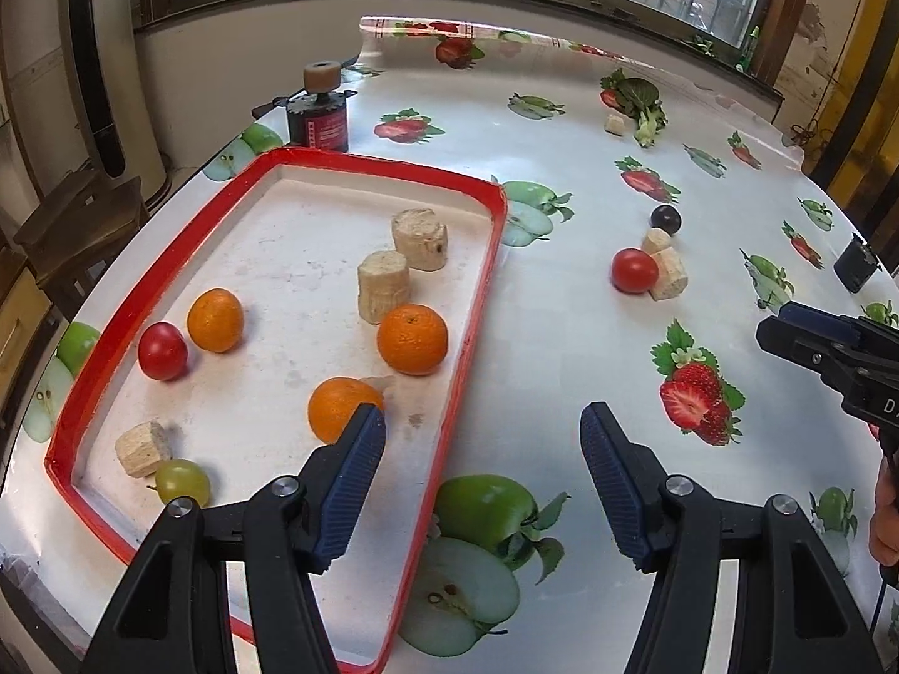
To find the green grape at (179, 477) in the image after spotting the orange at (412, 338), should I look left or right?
left

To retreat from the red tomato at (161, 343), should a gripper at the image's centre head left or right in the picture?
right

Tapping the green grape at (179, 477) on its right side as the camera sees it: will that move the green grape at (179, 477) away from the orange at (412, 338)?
yes

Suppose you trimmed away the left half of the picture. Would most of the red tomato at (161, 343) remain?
no

